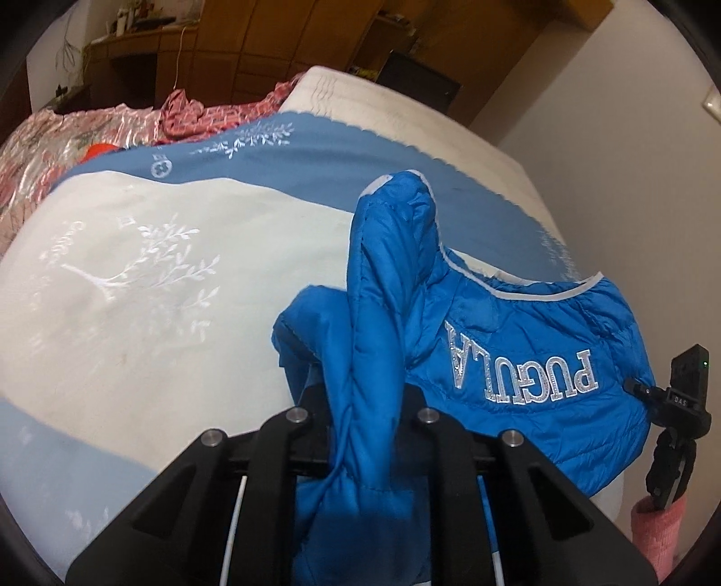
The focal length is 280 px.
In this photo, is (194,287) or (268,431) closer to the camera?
(268,431)

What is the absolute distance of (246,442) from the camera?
0.070 meters

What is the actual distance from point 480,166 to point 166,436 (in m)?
0.906

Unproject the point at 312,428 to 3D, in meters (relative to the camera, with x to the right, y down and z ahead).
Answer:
(-0.015, 0.040, 0.076)

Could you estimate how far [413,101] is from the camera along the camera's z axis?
811 millimetres

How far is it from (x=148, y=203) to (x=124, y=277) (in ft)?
0.360

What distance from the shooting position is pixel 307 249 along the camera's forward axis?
1.017 ft

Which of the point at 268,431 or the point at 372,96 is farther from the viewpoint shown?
the point at 372,96

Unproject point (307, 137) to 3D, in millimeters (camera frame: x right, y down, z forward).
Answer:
(-96, -275, 419)

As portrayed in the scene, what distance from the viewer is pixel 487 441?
71mm

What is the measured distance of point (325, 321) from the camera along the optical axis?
0.099 m

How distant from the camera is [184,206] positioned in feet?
0.892

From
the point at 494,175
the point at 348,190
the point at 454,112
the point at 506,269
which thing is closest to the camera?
the point at 348,190

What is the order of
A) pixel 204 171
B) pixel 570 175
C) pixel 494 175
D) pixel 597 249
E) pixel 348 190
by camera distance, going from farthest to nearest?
pixel 570 175
pixel 597 249
pixel 494 175
pixel 348 190
pixel 204 171

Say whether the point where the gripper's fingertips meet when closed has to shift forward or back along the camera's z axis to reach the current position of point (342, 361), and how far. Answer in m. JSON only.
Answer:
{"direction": "back", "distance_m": 0.039}

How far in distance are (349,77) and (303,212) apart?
73.7 centimetres

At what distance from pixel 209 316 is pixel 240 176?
0.199m

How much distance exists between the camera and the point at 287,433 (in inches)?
2.72

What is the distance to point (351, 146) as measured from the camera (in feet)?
1.495

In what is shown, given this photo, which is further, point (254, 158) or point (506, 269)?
point (506, 269)

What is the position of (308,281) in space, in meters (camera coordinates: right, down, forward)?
(-0.058, -0.016, 0.292)

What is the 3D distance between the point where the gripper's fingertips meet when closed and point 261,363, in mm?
140

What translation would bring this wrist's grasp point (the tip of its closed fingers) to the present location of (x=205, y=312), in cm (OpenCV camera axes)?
(-14.9, -1.9, 10.2)

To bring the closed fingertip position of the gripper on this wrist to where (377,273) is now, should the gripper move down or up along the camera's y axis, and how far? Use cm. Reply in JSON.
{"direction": "up", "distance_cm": 4.4}

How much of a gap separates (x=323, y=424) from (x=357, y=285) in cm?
5.6

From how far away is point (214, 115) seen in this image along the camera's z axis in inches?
27.01

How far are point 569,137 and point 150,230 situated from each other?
6.483ft
